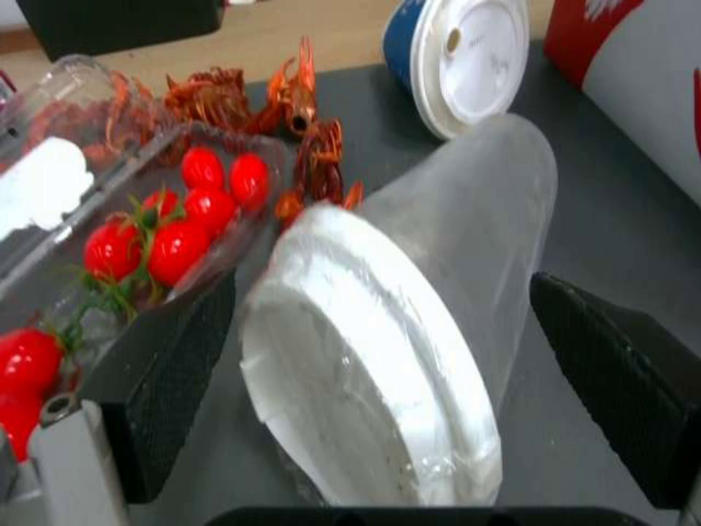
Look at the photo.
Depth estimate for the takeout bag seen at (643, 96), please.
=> Maybe 227 millimetres.
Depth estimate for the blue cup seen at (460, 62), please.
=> Maybe 238 millimetres.
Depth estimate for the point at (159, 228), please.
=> Maybe 197 millimetres.
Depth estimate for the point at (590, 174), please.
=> Maybe 241 millimetres.
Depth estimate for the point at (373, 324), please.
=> Maybe 81 millimetres.
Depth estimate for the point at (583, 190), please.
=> Maybe 233 millimetres.
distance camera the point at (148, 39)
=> Around 472 millimetres.
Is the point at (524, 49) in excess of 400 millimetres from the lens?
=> no
